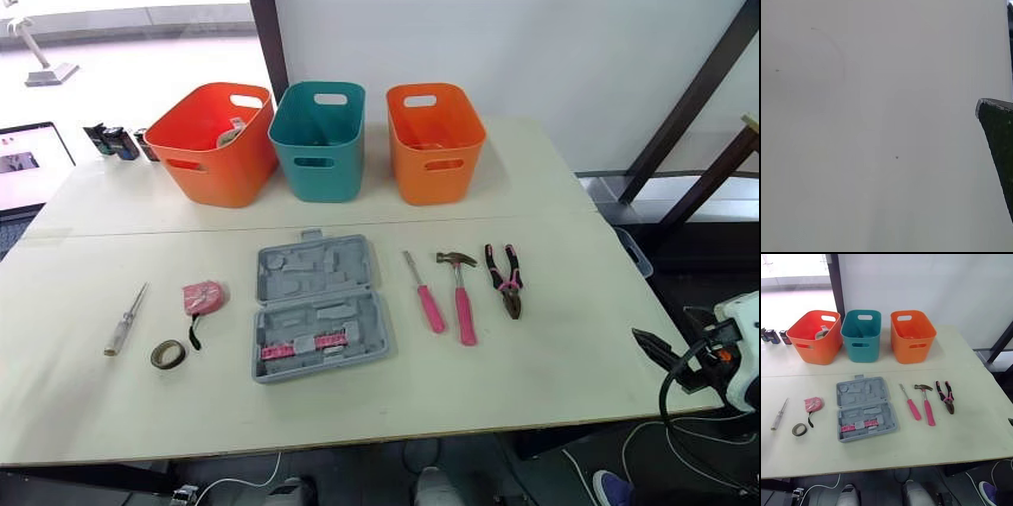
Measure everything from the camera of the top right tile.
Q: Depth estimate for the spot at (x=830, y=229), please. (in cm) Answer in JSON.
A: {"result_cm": 20.0}
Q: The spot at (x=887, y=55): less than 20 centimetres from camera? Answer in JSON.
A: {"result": false}
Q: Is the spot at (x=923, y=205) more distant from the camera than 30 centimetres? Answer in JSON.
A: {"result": false}
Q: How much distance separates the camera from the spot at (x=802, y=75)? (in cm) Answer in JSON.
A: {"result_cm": 23.0}
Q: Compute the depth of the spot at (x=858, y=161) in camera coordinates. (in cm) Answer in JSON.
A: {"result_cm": 22.0}
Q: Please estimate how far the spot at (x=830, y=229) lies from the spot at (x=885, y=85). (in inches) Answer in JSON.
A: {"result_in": 3.7}
